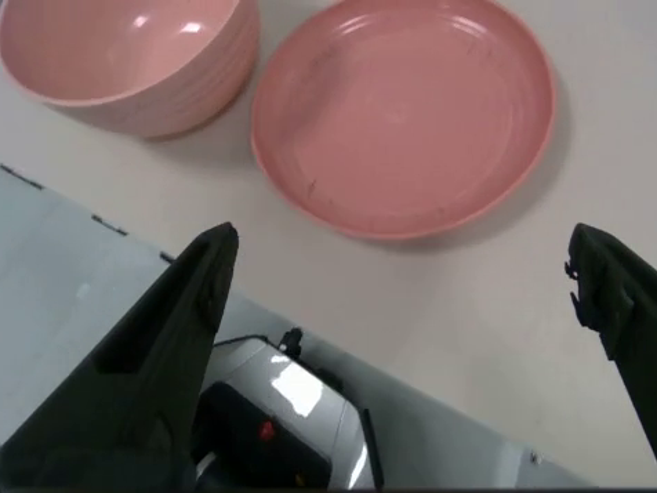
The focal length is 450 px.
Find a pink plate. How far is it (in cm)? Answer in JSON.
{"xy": [402, 113], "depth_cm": 26.9}
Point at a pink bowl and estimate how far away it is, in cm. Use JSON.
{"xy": [127, 57], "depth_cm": 30.8}
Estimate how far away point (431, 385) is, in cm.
21.4
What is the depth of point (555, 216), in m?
0.23
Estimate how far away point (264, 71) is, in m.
0.28
